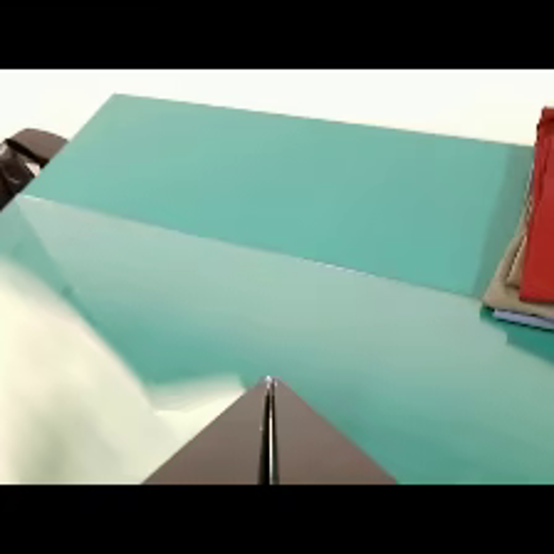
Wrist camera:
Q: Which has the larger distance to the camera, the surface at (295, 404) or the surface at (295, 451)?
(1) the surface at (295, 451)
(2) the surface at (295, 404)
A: 2
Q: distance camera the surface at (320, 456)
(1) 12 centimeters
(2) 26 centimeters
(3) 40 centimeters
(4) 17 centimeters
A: 1
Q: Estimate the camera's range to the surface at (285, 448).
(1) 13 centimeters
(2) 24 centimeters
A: 1
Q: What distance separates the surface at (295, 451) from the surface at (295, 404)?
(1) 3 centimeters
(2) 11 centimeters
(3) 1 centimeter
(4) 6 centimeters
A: 1
